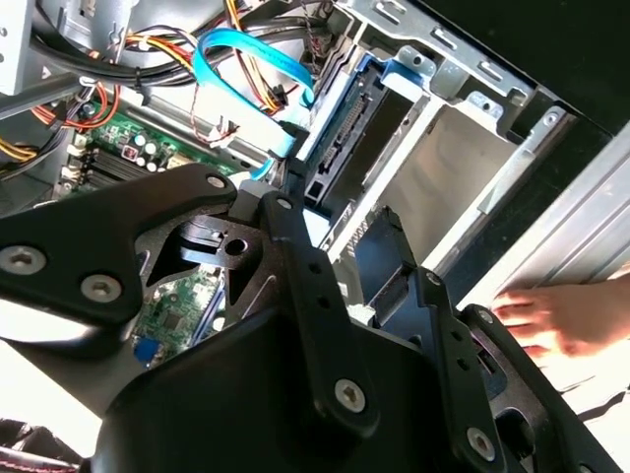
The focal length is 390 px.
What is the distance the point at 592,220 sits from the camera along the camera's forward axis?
1.217ft

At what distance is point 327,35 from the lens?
0.24 m

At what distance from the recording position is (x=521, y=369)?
10.4 centimetres

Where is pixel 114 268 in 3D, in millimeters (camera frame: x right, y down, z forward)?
(-36, 6, 71)

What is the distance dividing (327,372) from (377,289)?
0.07 meters

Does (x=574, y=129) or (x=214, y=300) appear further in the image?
(x=214, y=300)

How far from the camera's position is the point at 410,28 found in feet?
0.45

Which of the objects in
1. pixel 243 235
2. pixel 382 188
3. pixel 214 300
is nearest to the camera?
pixel 243 235

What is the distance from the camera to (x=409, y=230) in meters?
0.27

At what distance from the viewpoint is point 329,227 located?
0.19m

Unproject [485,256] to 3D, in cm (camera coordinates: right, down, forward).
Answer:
(8.0, 1.0, 18.0)

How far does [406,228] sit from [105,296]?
237 mm

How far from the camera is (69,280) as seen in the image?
0.07 meters

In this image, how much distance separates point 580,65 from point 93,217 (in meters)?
0.16

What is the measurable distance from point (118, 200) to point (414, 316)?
80 mm

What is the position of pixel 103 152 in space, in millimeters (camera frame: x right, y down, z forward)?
(-166, -65, 306)

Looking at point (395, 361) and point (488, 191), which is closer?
point (395, 361)

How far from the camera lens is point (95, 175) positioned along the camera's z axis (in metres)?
0.32

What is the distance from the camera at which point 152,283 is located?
0.10 m

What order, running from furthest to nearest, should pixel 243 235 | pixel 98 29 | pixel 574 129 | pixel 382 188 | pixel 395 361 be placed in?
pixel 98 29, pixel 382 188, pixel 574 129, pixel 243 235, pixel 395 361

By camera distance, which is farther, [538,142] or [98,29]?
[98,29]

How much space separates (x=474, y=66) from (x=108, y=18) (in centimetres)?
21.0

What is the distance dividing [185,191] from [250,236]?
0.90 inches
